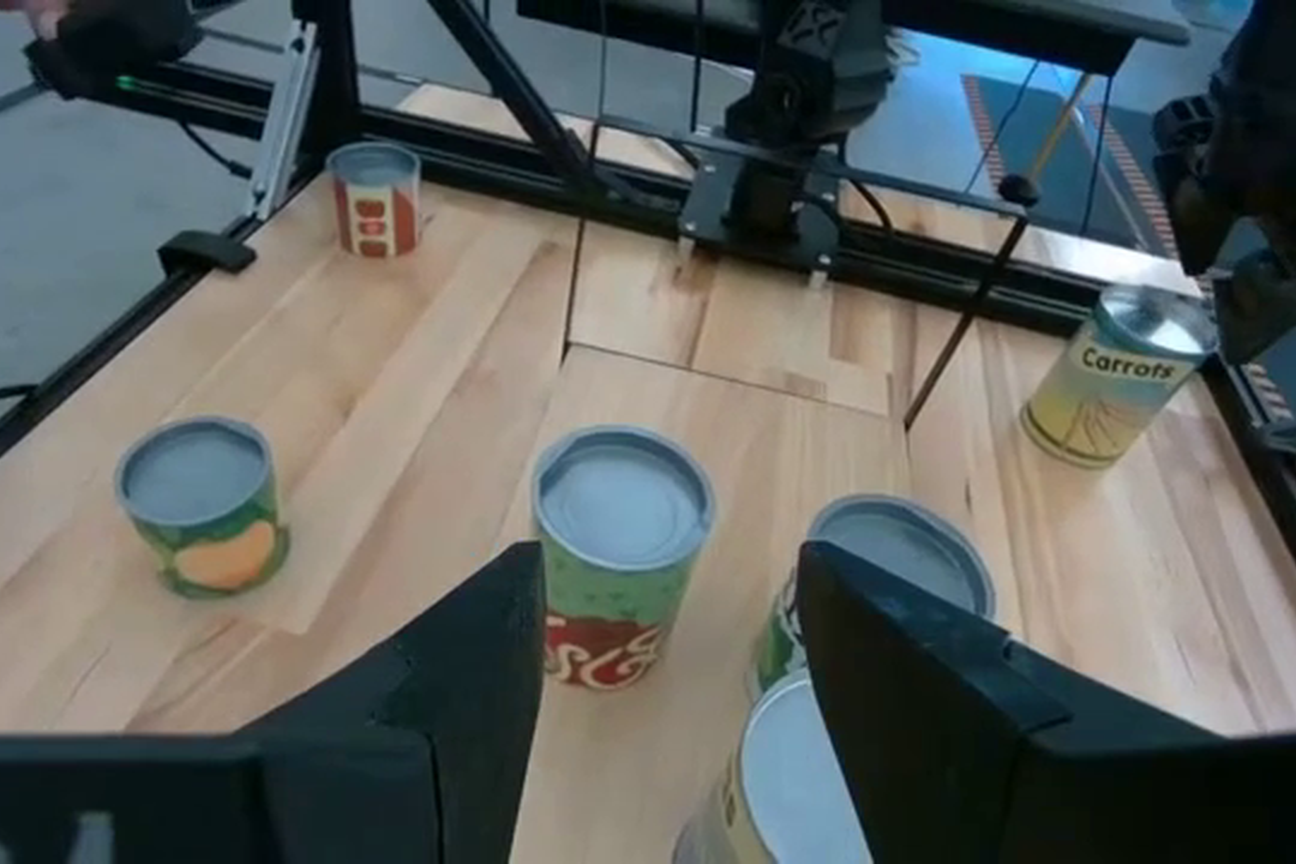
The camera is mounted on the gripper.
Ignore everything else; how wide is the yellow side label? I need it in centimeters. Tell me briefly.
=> 6.5 centimeters, roughly.
